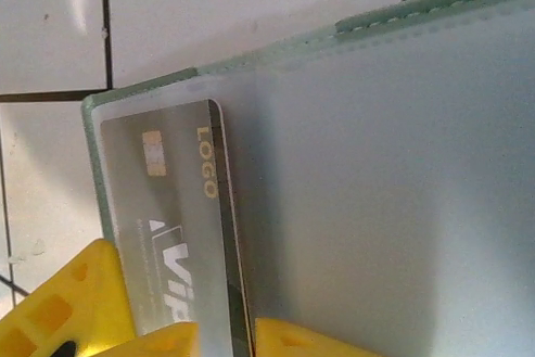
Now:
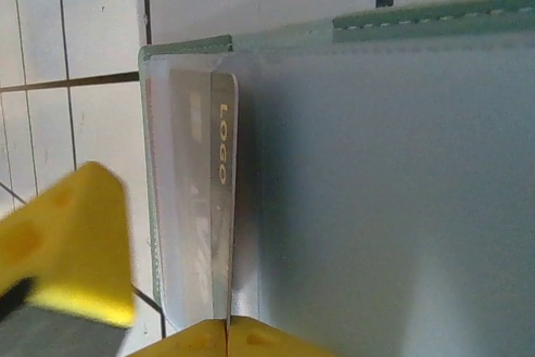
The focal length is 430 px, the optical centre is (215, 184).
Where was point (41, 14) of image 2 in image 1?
out of view
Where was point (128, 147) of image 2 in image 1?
[77, 173]
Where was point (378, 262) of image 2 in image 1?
[401, 304]
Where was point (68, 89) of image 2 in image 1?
out of view
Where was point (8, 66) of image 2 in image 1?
out of view
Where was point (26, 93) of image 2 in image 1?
out of view
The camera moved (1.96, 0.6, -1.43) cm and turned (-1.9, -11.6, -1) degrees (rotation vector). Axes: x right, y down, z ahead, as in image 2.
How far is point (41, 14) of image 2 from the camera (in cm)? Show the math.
In image 1: out of view, so can't triangulate
Depth ≈ 26.7 cm
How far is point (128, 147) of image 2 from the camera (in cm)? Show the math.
In image 1: (77, 173)
Lens distortion: small
Corrected for the turn = (77, 173) rotated by (1.9, 11.6, 1) degrees = (169, 158)
Parallax in x = 169 − 128 = 41 px
Pixels from centre = 169 − 215 = -46 px
Depth = (focal length × move right − pixels from centre × move ahead) / parallax = (430 × 1.96 − (-46) × (-1.43)) / 41 = (842.8 − 65.78) / 41 = 777.02 / 41 = 19.0 cm
